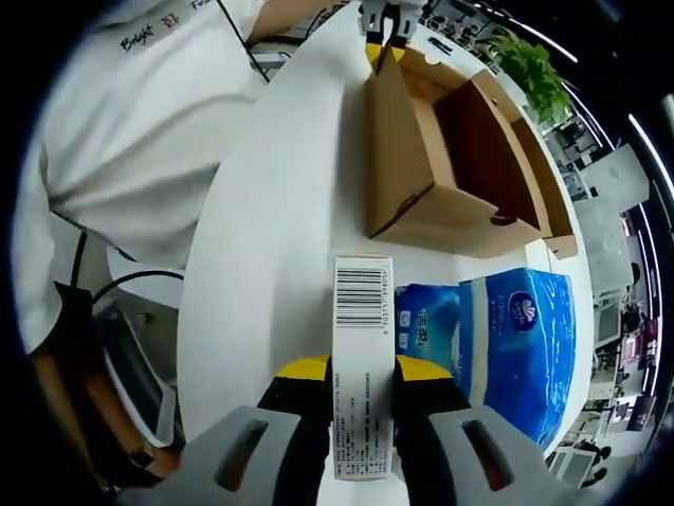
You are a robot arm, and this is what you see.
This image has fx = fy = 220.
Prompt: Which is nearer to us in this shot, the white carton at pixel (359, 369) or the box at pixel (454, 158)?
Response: Between the white carton at pixel (359, 369) and the box at pixel (454, 158), the one that comes first in depth is the white carton.

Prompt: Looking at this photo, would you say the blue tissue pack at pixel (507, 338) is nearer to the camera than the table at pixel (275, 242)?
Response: yes

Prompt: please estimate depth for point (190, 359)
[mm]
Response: The depth of point (190, 359) is 129 millimetres.

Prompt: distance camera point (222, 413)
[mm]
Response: Point (222, 413) has a depth from the camera of 122 millimetres.

